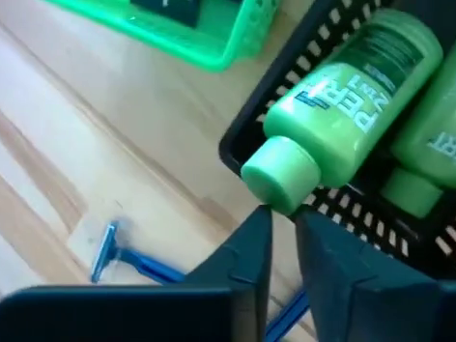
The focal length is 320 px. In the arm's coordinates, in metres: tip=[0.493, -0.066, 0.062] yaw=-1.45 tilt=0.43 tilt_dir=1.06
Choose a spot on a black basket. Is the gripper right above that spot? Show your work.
Black basket: pixel (271, 88)
Going straight down, the gripper lands at: (325, 190)
Error right in the image ≈ -0.013 m
Error up in the image ≈ 0.048 m
Image right, in the arm's axes = (cos(yaw), sin(yaw)) = (cos(-1.45), sin(-1.45)) = (0.121, -0.993)
Image up, in the arm's axes = (-sin(yaw), cos(yaw)) = (0.993, 0.121)
Move = error right * image right + error up * image up = -0.013 * (0.121, -0.993) + 0.048 * (0.993, 0.121) = (0.046, 0.019) m
Target = tip + move = (0.493, -0.066) + (0.046, 0.019) = (0.539, -0.047) m
Distance to move = sqrt(0.046^2 + 0.019^2) = 0.050 m
Lined up (within 0.02 m)? 0.050 >= 0.02, so no
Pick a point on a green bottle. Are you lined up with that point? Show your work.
Green bottle: pixel (358, 93)
Going straight down, the gripper lands at: (325, 190)
Error right in the image ≈ 0.020 m
Error up in the image ≈ 0.045 m
Image right, in the arm's axes = (cos(yaw), sin(yaw)) = (cos(-1.45), sin(-1.45)) = (0.121, -0.993)
Image up, in the arm's axes = (-sin(yaw), cos(yaw)) = (0.993, 0.121)
Move = error right * image right + error up * image up = 0.020 * (0.121, -0.993) + 0.045 * (0.993, 0.121) = (0.047, -0.014) m
Target = tip + move = (0.493, -0.066) + (0.047, -0.014) = (0.540, -0.080) m
Distance to move = sqrt(0.047^2 + (-0.014)^2) = 0.049 m
Lined up (within 0.02 m)? 0.049 >= 0.02, so no
